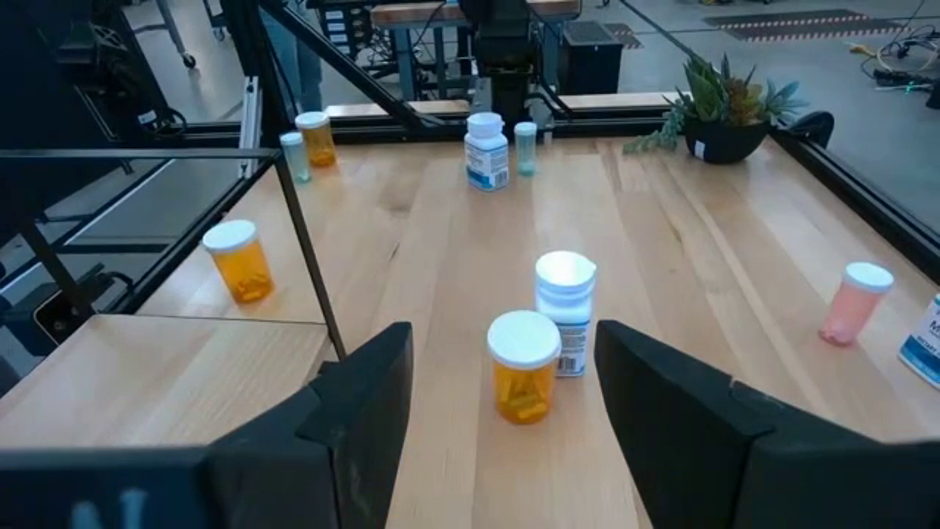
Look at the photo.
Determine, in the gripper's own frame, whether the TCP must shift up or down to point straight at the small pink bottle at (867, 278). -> down
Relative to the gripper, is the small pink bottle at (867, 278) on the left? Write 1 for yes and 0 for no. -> 0
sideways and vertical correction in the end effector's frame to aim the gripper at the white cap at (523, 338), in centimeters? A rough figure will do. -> right 2 centimeters, down 9 centimeters
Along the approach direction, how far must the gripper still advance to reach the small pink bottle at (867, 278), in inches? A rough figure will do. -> about 8 inches
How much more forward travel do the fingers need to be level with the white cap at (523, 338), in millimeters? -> about 163 millimeters
